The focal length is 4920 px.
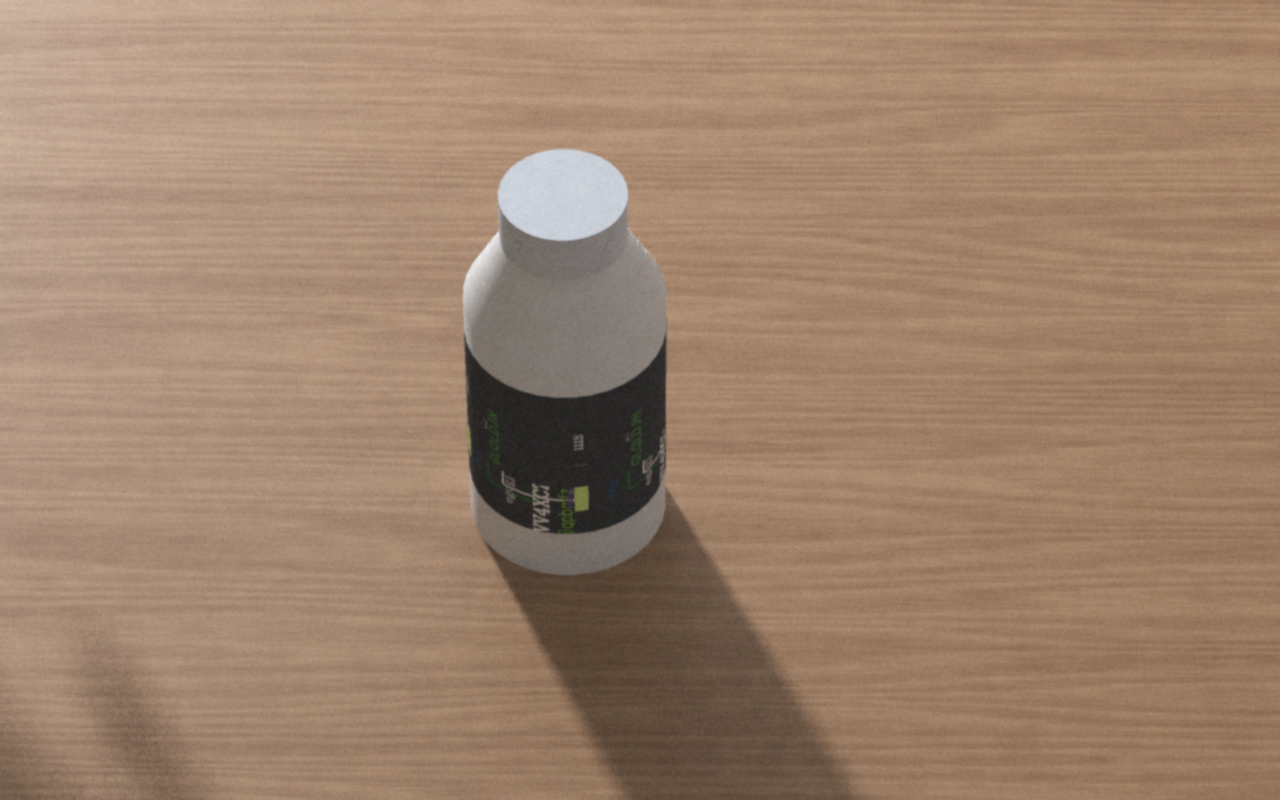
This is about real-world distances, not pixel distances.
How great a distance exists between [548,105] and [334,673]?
0.203 metres

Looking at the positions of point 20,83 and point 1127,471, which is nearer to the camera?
point 1127,471

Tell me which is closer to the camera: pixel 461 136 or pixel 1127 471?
pixel 1127 471

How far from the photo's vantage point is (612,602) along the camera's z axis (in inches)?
46.80

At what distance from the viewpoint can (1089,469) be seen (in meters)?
1.218

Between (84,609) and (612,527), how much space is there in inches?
5.08

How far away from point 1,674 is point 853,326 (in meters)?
0.237

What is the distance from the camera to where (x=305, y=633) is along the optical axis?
1.182 metres

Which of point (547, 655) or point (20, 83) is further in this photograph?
point (20, 83)

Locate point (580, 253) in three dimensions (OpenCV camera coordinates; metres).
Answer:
(-0.014, -0.034, 1.127)

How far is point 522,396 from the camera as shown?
115.1cm

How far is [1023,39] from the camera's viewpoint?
1325mm

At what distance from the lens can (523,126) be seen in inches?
51.27

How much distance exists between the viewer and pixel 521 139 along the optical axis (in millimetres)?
1299

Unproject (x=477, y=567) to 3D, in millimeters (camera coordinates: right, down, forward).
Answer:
(-40, 41, 1196)

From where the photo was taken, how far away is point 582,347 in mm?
1140

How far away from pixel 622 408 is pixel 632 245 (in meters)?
0.040
